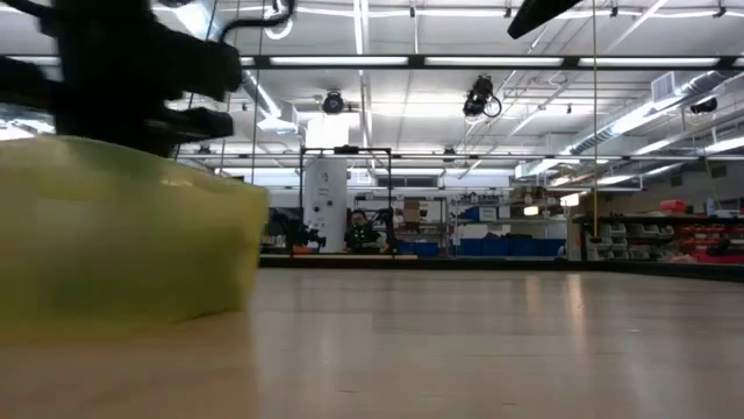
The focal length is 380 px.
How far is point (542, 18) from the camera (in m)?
0.28
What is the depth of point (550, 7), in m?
0.28
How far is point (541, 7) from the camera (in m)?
0.28
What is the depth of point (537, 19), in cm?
28.3
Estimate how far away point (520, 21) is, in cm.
32.2
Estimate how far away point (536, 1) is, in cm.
27.8
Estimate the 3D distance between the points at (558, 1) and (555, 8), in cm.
0.5
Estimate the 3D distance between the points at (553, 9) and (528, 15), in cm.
1.7
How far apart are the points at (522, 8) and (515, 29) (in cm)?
1.7
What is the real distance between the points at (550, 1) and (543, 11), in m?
0.007
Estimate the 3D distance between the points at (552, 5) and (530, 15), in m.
0.02
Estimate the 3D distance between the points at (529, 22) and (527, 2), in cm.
5.0
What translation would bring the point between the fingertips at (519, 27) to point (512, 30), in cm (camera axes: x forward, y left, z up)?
1.8, -0.1, 0.6
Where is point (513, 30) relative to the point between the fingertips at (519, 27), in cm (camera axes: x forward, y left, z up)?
1.8, -0.2, 0.6
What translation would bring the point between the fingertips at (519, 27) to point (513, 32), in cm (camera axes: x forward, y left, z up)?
1.8, -0.2, 0.5
